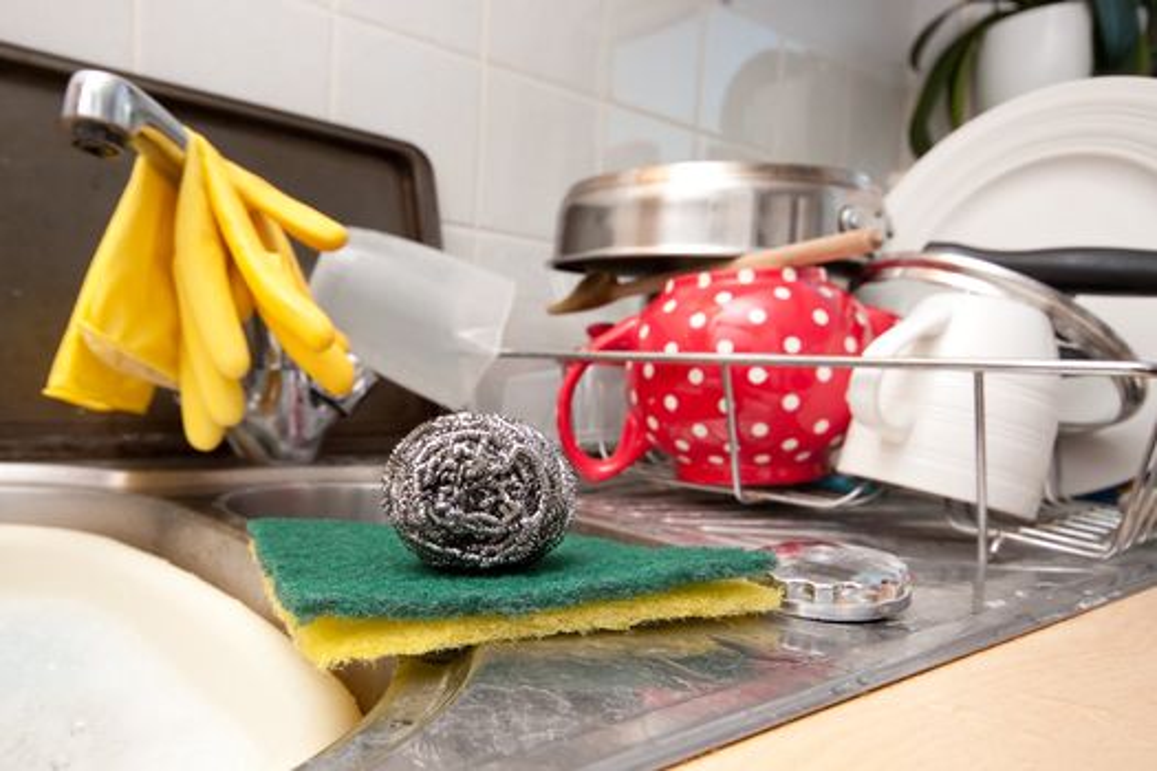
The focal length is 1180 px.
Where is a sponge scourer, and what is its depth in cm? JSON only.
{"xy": [483, 606], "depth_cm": 39.0}
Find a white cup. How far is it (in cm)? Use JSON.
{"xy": [944, 404], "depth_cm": 55.7}
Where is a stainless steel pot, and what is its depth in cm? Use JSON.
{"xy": [706, 214], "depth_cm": 69.3}
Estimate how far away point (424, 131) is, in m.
0.849
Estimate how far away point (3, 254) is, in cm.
65.5
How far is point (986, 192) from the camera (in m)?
0.869
